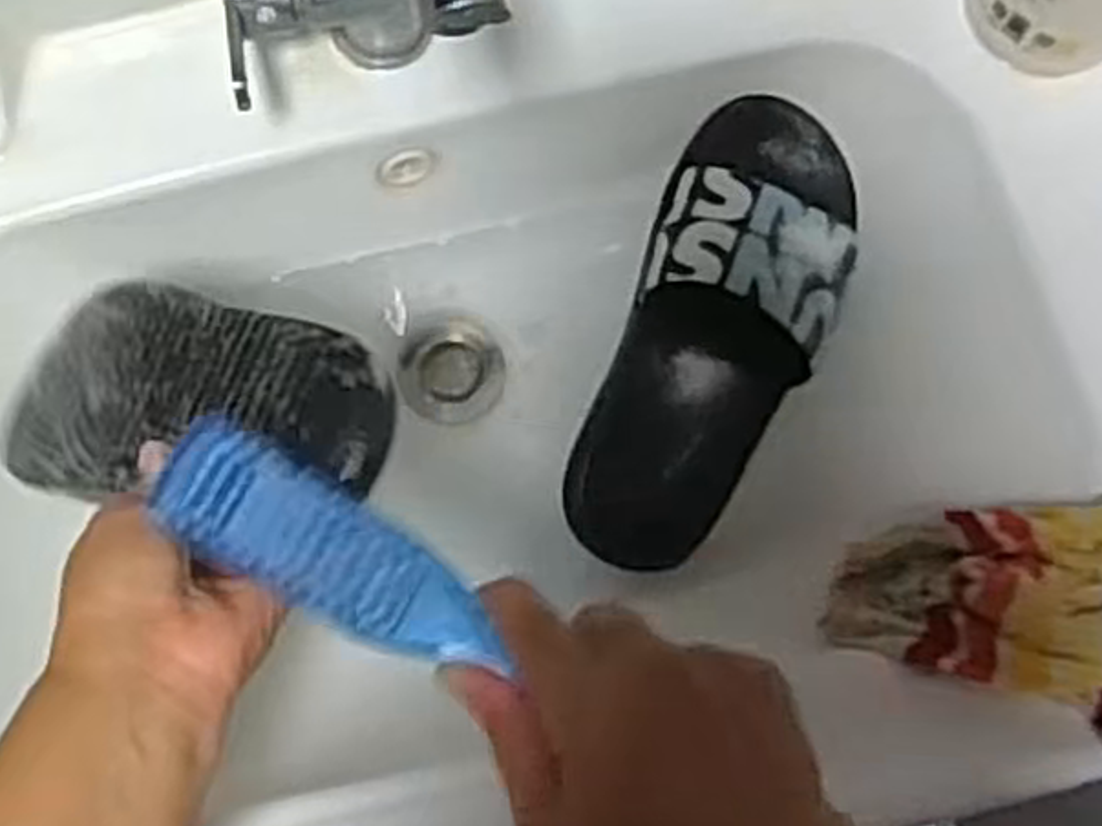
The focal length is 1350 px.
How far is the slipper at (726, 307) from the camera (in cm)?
66.7
